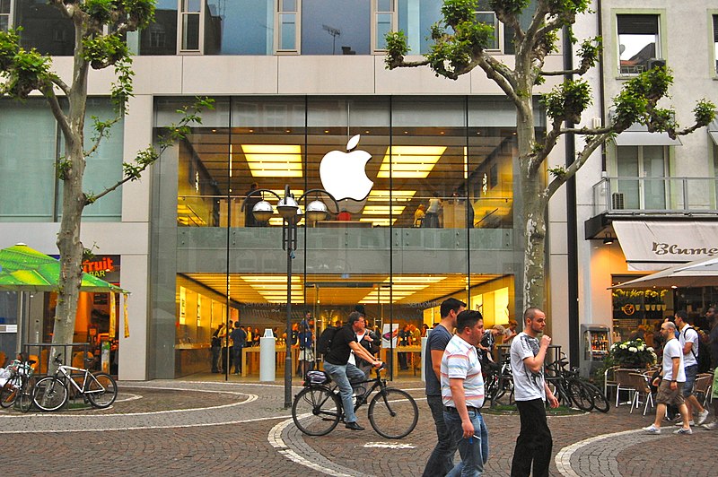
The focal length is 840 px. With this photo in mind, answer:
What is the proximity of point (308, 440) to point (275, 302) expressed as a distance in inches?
457

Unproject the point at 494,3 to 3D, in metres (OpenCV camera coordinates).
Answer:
(2.46, -4.29, 15.23)

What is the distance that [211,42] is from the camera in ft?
74.7

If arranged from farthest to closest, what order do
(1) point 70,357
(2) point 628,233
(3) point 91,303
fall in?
(3) point 91,303
(2) point 628,233
(1) point 70,357

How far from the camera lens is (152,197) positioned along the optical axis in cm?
2270

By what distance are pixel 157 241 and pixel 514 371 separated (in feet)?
54.4

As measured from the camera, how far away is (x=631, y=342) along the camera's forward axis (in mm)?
16359

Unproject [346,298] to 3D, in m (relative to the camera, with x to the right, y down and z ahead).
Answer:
(-0.33, 1.61, 22.56)

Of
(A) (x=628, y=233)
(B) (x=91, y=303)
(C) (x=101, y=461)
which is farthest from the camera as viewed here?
(B) (x=91, y=303)

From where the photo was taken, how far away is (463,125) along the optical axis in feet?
75.2

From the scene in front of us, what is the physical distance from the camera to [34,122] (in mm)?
22953

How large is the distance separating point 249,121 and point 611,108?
979 centimetres

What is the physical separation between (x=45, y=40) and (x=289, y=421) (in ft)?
48.3

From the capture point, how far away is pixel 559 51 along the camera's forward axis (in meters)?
22.9

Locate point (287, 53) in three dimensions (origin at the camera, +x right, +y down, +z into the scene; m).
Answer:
(-1.94, -5.04, 22.72)

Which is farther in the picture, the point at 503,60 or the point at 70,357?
the point at 503,60

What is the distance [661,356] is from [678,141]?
715cm

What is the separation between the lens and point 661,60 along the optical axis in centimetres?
2269

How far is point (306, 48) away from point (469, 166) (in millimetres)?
5490

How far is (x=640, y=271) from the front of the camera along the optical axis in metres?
20.1

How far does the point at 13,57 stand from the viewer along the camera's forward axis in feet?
47.4

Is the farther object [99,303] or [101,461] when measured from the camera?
[99,303]

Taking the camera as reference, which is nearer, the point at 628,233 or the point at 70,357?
the point at 70,357
